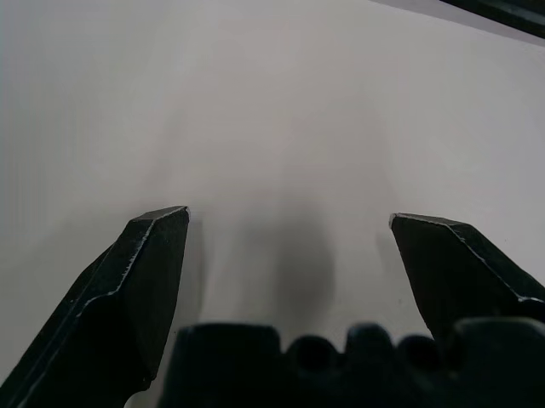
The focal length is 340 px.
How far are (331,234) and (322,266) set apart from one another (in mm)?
13

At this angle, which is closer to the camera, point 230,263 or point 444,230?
point 444,230

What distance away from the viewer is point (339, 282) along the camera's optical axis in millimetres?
108

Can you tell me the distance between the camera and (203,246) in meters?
0.107

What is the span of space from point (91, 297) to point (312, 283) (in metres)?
0.068

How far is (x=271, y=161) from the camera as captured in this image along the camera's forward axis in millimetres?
128

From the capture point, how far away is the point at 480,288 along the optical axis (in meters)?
0.064

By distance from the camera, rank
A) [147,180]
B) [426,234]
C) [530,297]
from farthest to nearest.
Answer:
[147,180]
[426,234]
[530,297]

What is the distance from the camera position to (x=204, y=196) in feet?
0.379

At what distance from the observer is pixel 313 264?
0.361ft

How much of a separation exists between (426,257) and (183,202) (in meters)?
0.076

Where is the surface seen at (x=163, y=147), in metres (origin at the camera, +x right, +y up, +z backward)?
(-0.038, 0.021, -0.122)

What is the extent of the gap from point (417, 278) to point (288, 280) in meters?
0.038

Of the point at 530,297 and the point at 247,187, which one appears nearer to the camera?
the point at 530,297

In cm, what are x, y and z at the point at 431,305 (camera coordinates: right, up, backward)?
(3.9, -2.5, -8.0)

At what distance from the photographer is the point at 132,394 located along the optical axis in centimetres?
6.6

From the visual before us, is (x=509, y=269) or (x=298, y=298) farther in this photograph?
(x=298, y=298)

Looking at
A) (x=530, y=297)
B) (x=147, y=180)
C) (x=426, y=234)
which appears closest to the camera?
(x=530, y=297)

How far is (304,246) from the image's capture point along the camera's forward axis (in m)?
0.113

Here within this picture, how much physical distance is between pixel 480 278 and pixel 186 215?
69mm

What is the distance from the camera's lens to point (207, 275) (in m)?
0.103

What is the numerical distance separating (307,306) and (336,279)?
0.013 meters

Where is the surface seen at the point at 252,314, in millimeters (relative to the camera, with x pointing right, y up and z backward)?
(-5, -33, -100)
